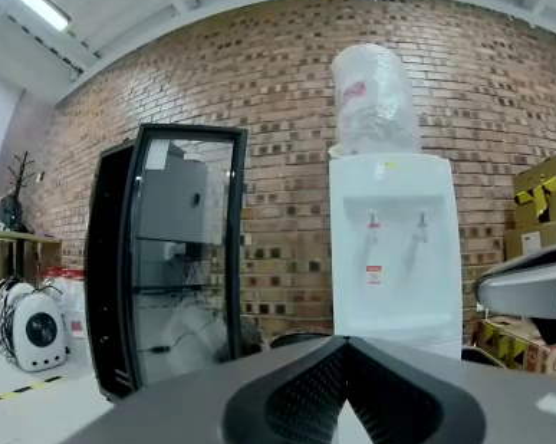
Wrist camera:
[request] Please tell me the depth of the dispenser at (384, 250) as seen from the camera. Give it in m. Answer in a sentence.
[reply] It's about 0.444 m away.
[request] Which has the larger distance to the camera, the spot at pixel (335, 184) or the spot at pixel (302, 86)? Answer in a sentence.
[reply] The more distant is the spot at pixel (302, 86).
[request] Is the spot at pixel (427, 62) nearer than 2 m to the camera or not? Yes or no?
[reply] yes
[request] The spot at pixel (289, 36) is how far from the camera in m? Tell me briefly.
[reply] Approximately 1.151 m.
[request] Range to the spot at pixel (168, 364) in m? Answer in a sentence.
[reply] It's roughly 0.617 m from the lens.
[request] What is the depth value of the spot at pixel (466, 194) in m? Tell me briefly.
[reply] Maybe 0.704 m.
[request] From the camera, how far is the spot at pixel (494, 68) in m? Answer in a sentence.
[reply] I'd say 0.711 m.
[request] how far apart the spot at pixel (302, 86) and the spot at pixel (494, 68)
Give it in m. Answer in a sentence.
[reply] They're about 1.187 m apart.
